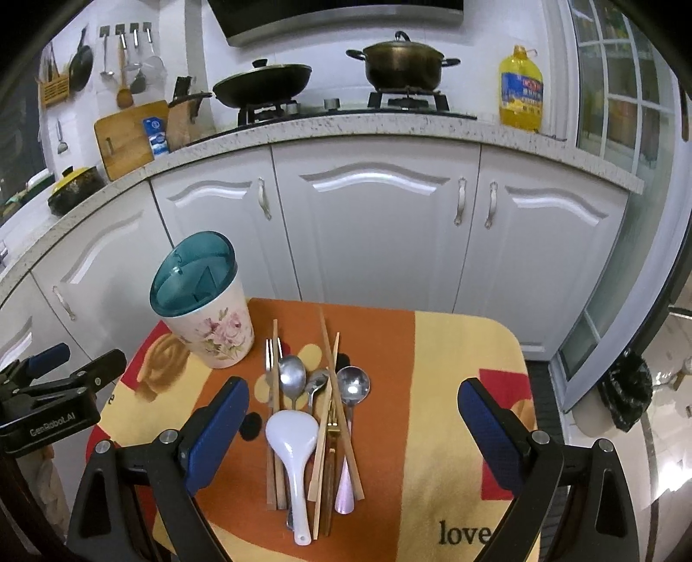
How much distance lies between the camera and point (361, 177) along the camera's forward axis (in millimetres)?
514

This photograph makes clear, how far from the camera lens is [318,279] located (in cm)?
73.0

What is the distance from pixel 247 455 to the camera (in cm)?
23.5

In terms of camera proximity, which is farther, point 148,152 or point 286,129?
point 148,152

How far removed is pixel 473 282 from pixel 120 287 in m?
0.972

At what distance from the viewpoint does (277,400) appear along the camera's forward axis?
27.1cm

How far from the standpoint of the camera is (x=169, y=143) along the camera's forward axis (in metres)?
0.766

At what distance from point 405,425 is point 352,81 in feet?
3.628

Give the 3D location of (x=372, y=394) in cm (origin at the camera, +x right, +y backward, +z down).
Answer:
(2.7, -28.5, 9.7)

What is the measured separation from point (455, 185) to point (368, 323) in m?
0.353

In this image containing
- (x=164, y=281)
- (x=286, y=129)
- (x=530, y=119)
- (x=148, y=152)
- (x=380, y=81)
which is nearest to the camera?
(x=164, y=281)

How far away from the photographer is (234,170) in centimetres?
54.0

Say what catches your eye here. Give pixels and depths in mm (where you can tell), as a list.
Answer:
- pot (402, 62)
- pan (259, 89): 541 mm
- oil bottle (521, 90)
- floral utensil holder (208, 311): 252 mm
- white rice spoon (292, 436): 234 mm

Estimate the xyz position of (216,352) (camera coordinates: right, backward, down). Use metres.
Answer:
(-0.161, -0.294, 0.055)

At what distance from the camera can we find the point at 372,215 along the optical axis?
0.568m

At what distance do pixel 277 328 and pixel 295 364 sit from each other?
0.221 ft

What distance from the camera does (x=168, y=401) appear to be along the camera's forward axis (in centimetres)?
28.1

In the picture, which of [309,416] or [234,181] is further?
[234,181]
